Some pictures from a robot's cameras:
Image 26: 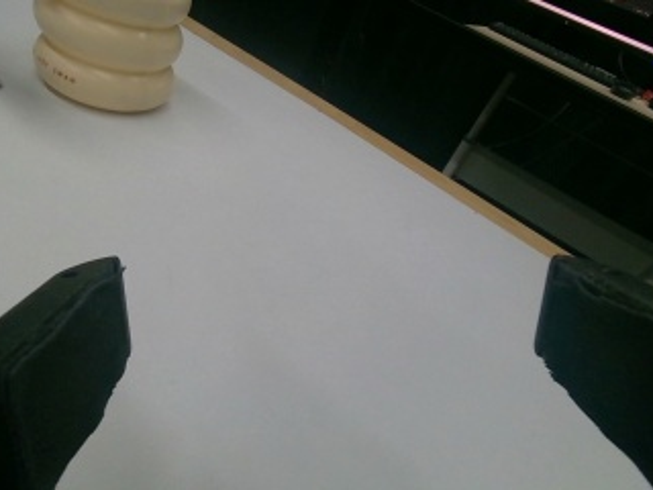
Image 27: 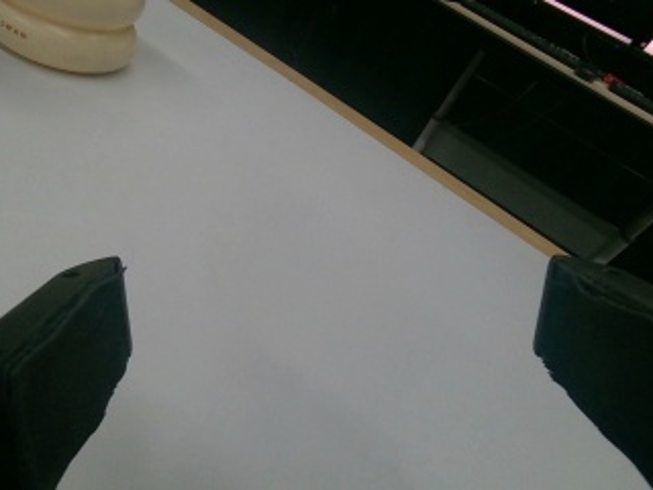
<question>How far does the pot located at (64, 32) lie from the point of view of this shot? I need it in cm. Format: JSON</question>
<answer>{"result_cm": 27.5}</answer>
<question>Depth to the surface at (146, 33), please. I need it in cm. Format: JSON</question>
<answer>{"result_cm": 40.8}</answer>
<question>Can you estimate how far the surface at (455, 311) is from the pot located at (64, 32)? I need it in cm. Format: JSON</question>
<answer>{"result_cm": 31.4}</answer>
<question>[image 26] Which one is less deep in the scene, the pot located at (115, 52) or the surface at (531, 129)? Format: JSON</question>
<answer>{"result": "pot located at (115, 52)"}</answer>
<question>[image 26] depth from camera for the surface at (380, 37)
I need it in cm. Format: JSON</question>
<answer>{"result_cm": 169.0}</answer>
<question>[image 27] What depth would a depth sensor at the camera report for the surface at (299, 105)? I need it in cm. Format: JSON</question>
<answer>{"result_cm": 43.6}</answer>
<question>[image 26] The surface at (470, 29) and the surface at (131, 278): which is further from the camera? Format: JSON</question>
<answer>{"result": "surface at (470, 29)"}</answer>
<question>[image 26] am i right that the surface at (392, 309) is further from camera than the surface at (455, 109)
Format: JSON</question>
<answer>{"result": false}</answer>
